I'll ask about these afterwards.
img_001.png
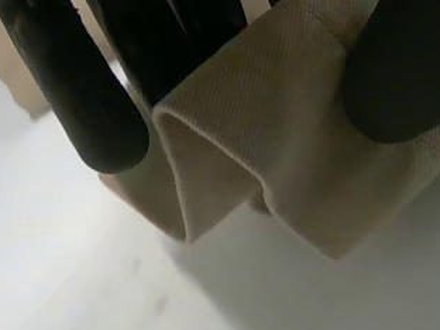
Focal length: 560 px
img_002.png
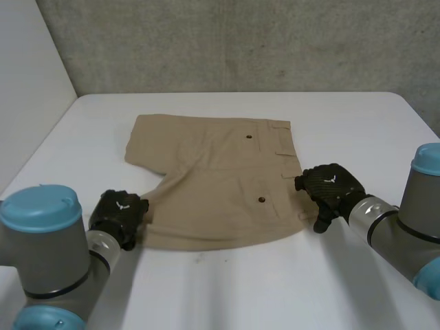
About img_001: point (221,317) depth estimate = 0.16m
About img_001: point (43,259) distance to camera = 0.24m
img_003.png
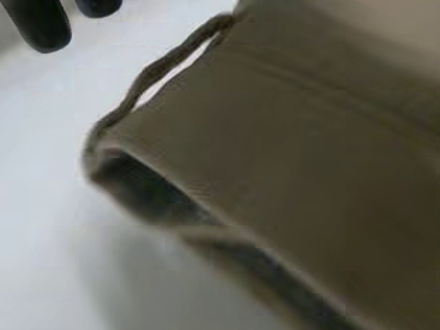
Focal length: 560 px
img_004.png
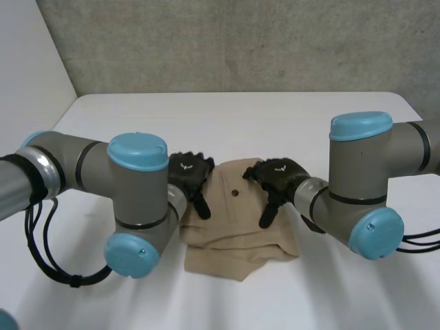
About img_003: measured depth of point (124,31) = 0.55m
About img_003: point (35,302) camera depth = 0.34m
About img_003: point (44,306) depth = 0.34m
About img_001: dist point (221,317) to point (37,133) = 0.21m
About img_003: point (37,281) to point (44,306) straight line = 0.02m
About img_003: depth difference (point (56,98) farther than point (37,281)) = 0.14m
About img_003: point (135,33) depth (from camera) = 0.54m
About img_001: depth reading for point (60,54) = 0.12m
